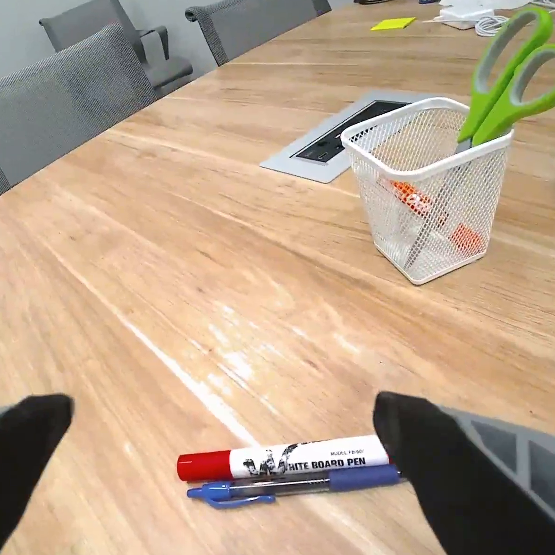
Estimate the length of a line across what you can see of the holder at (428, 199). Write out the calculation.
Physical size ≈ 13.6 cm
Edge pixels: (416, 103), (465, 266)
Size in pixels = √((465 - 416)² + (266 - 103)²) = 170 px
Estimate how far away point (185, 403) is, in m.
0.342
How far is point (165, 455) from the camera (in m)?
0.312
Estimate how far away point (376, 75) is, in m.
0.738
